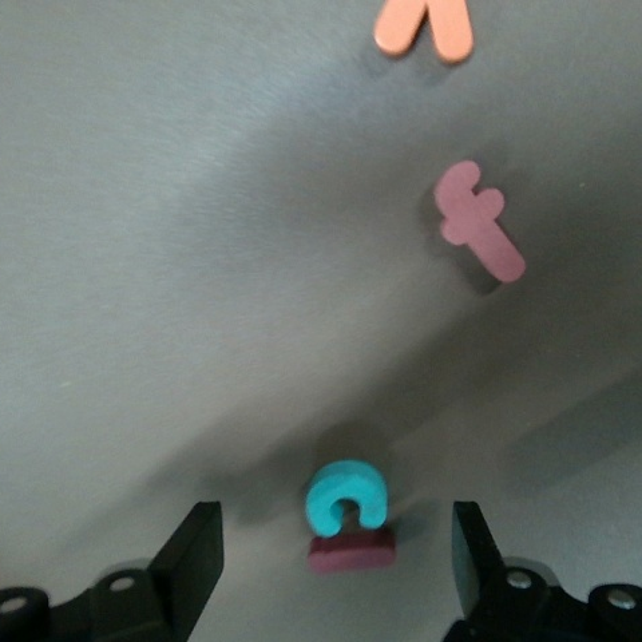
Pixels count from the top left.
[request] In the wrist camera, up or down from the end effector centerline, how far is the dark red bar? Reply in plain English.
[reply] According to the wrist camera, the dark red bar sits relative to the claw's center line at 7 millimeters down.
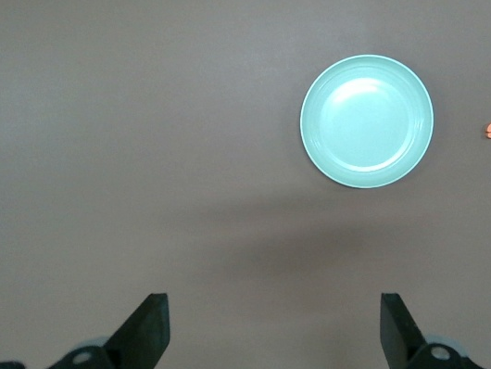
[request] In the wrist camera, up or down from the end effector centerline, how far is the green plate at (367, 121)? Reply in plain English.
[reply] According to the wrist camera, the green plate at (367, 121) sits relative to the claw's center line at 95 millimeters up.
